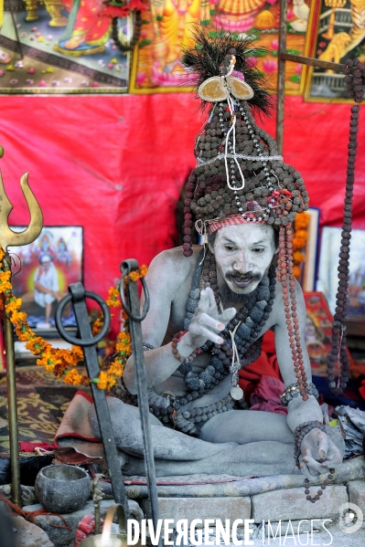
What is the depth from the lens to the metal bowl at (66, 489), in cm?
334.8
